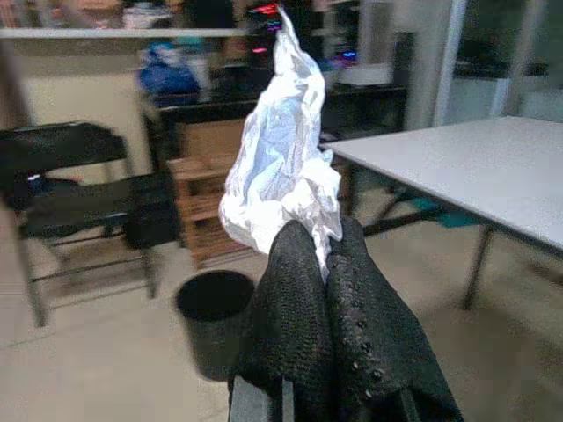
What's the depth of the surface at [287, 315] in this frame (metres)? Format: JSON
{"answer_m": 0.062}
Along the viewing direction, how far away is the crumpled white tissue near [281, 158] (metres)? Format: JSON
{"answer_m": 0.129}
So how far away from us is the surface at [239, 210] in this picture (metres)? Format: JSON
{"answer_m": 0.125}
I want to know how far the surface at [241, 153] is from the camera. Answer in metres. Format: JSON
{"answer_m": 0.134}
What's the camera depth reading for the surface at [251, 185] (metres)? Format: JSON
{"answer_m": 0.125}
